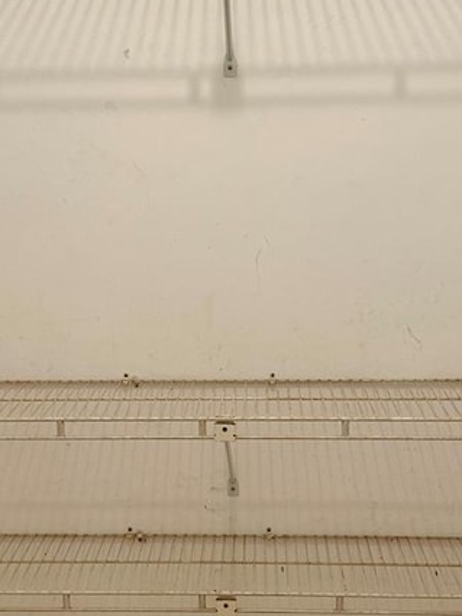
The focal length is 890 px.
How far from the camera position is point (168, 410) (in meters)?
2.16

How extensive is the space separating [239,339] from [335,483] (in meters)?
0.43

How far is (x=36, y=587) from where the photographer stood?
7.29 feet

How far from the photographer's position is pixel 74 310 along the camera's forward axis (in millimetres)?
2138

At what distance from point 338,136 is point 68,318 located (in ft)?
2.50

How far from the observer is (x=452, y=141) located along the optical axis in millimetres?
2039

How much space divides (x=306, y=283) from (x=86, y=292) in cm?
52

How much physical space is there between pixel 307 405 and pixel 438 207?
0.55 meters

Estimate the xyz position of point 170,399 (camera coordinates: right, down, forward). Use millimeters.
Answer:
(-147, 221, 2125)

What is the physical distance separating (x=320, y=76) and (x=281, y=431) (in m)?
0.83

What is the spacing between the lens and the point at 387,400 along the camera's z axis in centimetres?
211

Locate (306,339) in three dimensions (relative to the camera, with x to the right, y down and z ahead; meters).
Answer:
(0.18, 0.08, 2.13)

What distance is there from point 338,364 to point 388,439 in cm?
23

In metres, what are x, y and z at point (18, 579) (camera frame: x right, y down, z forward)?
(-0.54, 0.69, 2.23)

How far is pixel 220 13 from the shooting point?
2.01 metres

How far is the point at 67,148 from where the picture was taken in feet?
6.78

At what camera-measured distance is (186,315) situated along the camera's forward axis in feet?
6.99

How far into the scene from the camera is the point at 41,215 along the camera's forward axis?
210cm
